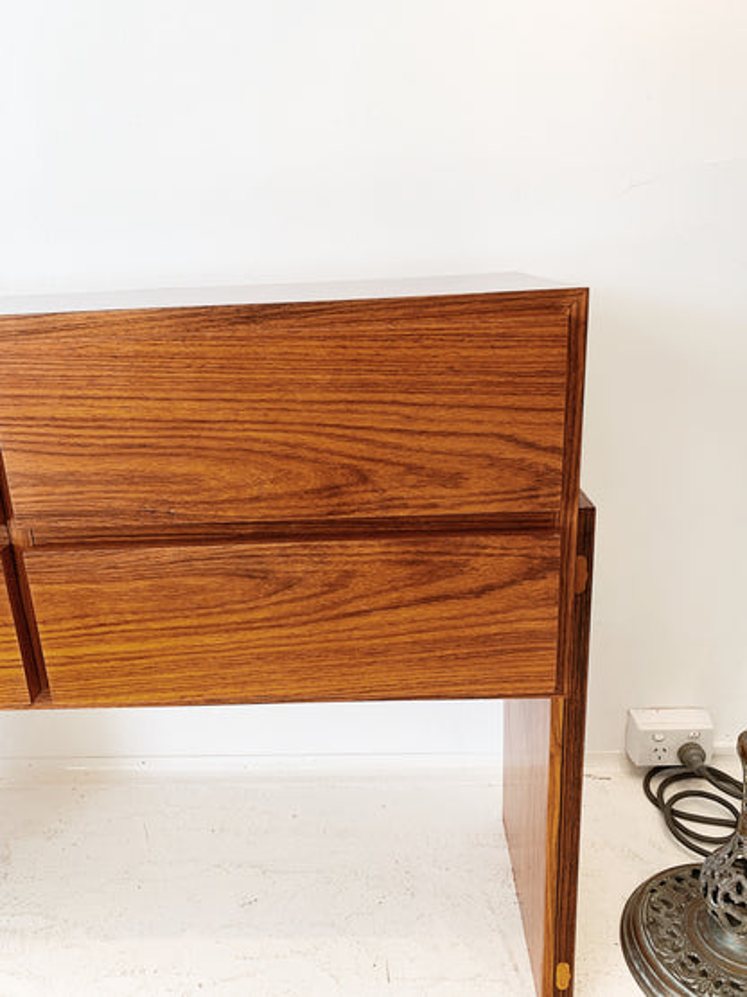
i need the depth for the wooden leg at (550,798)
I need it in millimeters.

1338

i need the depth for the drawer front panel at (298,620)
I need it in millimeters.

1264

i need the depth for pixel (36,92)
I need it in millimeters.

1515

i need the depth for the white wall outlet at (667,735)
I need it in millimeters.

1713

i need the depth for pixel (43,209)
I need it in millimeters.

1560

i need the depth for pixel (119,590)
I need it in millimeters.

1262

